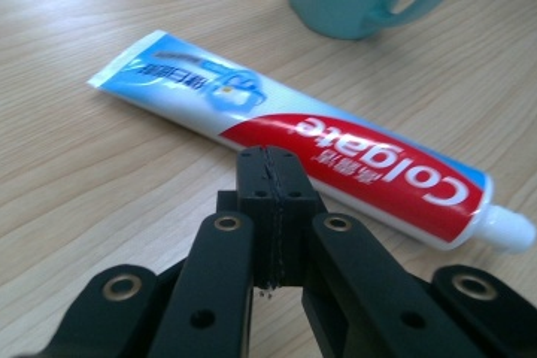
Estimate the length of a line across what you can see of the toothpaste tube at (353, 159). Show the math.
Actual size ~ 21.4 cm
Edges: (124, 52), (532, 244)
Size in the image = sqrt((532 - 124)**2 + (244 - 52)**2) = 451 px
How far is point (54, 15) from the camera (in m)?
0.20
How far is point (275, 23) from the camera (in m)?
0.22
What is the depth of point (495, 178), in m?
0.18
